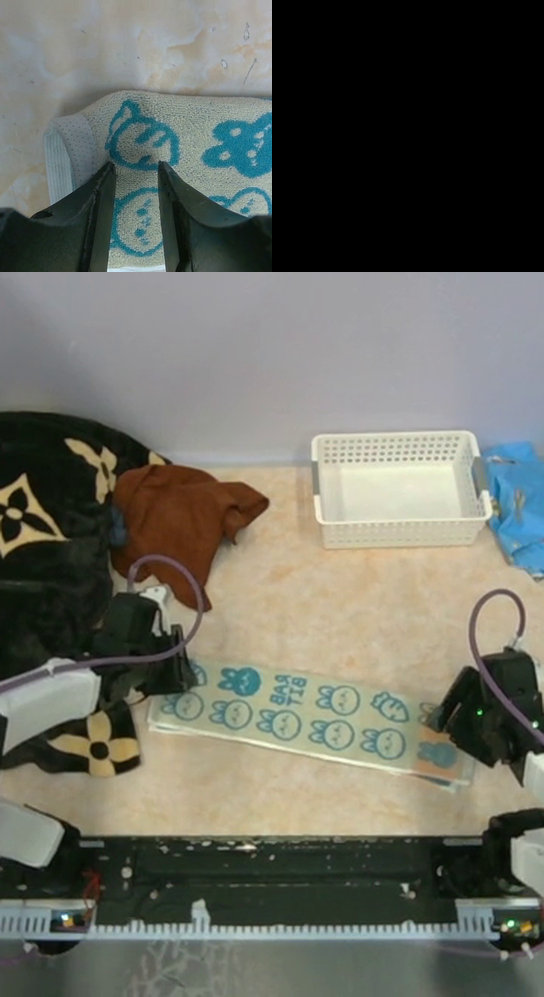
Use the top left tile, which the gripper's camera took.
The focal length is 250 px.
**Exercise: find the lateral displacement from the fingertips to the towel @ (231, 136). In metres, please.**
Best guess: 0.065 m to the right.

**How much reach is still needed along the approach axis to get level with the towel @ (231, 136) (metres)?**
0.026 m along the approach axis.

